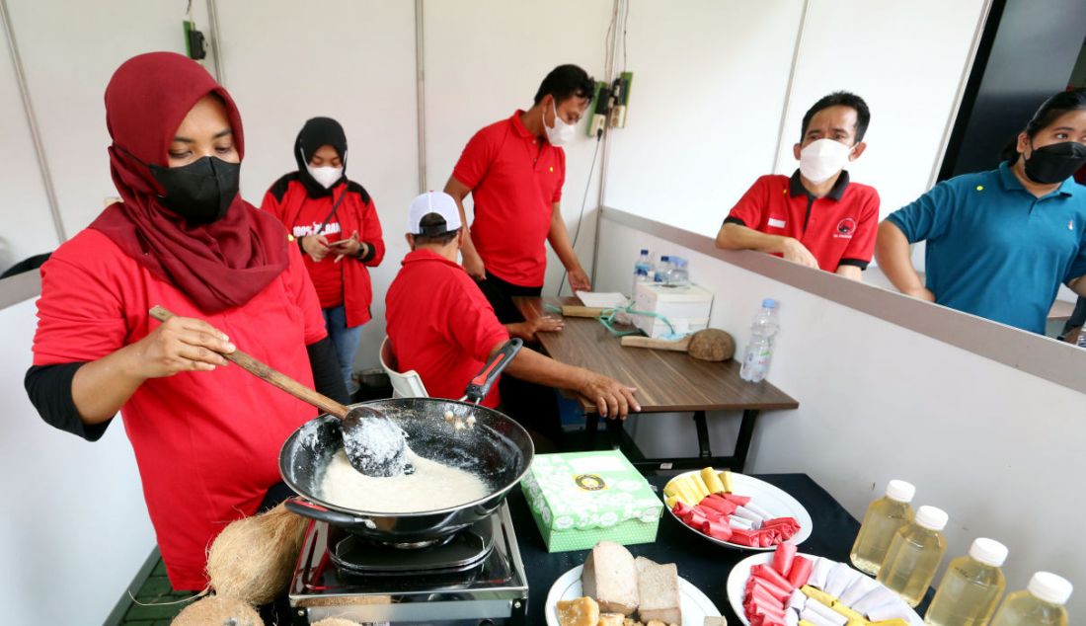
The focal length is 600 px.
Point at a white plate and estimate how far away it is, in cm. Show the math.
Pixel: (766, 503)
Opposite edges: (664, 505), (811, 515)
Apparent span = sqrt((811 - 664)**2 + (515 - 505)**2) = 147 px
Real span ~ 25.7 cm
Distance from the camera = focal length * real span / apparent span = 600 * 25.7 / 147 = 104.9 cm
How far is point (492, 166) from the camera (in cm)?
214.7
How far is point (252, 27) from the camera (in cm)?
235.0
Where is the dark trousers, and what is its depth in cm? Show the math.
Pixel: (516, 389)
Opposite edges: (497, 276), (542, 434)
Apparent span = sqrt((542 - 497)**2 + (434 - 276)**2) = 164 px
Real span ~ 52.8 cm
Distance from the camera = focal length * real span / apparent span = 600 * 52.8 / 164 = 193.2 cm
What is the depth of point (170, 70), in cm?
83.3
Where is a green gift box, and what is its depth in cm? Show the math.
Pixel: (589, 500)
Opposite edges: (520, 487), (660, 513)
Apparent span = sqrt((660 - 520)**2 + (513 - 487)**2) = 142 px
Real span ~ 21.9 cm
Distance from the camera = focal length * real span / apparent span = 600 * 21.9 / 142 = 92.5 cm
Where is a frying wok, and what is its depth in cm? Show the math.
Pixel: (429, 441)
Opposite edges: (288, 500), (527, 432)
Apparent span = sqrt((527 - 288)**2 + (500 - 432)**2) = 248 px
Real span ~ 33.9 cm
Distance from the camera = focal length * real span / apparent span = 600 * 33.9 / 248 = 82.0 cm
